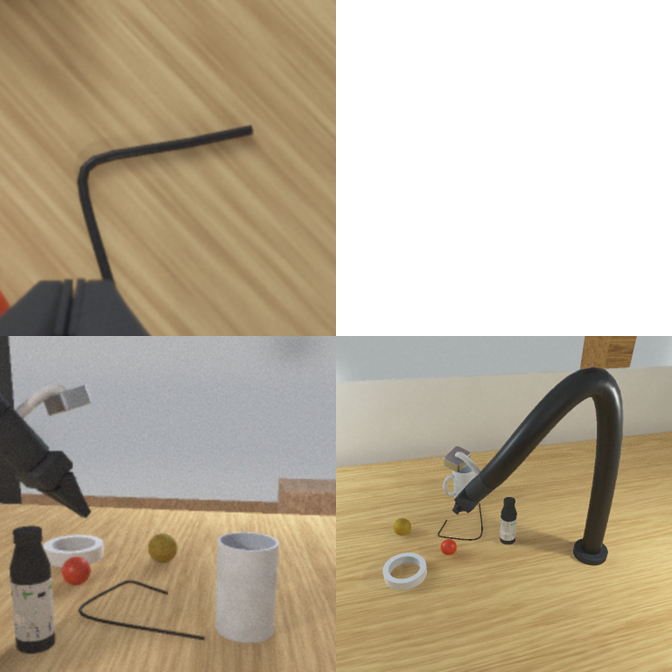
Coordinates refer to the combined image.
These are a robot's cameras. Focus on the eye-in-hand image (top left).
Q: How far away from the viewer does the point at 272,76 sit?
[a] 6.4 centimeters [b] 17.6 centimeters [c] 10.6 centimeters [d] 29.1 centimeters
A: d
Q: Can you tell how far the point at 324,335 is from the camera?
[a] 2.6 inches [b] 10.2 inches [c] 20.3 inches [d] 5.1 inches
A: b
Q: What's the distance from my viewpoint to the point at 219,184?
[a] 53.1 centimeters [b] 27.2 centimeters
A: b
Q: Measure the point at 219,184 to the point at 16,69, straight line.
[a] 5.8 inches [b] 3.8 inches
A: b
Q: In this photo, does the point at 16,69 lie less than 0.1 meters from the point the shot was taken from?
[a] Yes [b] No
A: b
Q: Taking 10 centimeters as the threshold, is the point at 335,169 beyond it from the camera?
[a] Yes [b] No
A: a
